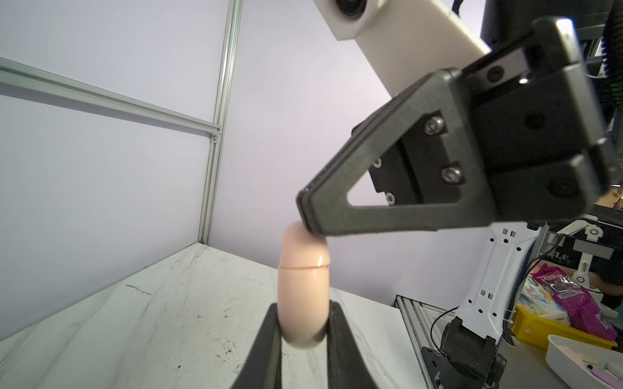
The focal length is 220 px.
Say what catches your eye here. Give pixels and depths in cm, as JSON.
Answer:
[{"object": "white marble bench", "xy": [152, 319], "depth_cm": 43.9}]

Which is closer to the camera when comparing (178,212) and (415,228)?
(415,228)

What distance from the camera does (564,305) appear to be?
2.017 ft

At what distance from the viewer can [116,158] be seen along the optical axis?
18.73 inches

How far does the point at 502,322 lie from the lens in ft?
1.20

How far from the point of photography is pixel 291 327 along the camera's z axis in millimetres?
80

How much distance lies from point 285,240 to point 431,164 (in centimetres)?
7.2

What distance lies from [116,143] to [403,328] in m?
0.81

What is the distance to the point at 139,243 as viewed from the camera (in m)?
0.58

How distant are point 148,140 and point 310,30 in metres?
0.56

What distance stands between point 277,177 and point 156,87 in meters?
0.40

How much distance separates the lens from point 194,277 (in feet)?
1.96

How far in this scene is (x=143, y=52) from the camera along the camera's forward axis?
1.573 ft

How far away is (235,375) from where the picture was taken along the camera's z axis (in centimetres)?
37.5

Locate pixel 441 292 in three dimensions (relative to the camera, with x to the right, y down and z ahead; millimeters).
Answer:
(443, 309, 717)

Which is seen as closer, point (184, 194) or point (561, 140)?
point (561, 140)

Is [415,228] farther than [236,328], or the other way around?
[236,328]

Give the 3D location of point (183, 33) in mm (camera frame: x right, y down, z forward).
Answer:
(-318, -386, 568)
